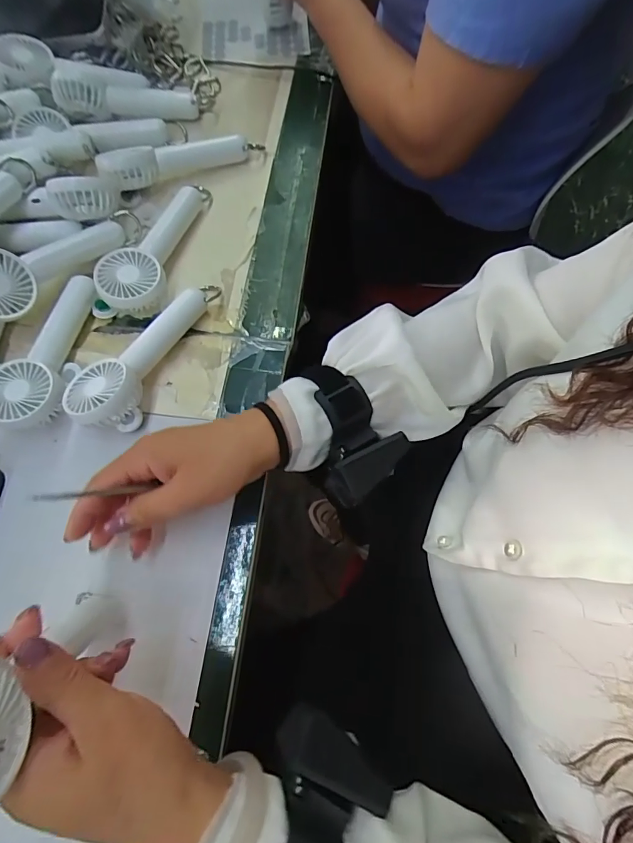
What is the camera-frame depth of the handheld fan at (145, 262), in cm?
39.5
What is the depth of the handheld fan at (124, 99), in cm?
45.0
